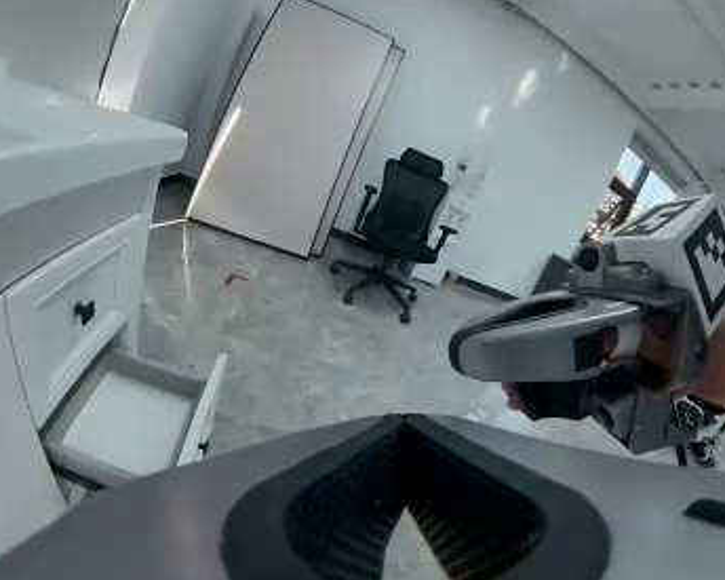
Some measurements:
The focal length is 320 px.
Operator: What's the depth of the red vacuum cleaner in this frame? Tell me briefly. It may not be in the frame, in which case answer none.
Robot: none
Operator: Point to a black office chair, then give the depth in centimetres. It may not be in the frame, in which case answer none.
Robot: (403, 220), 243 centimeters
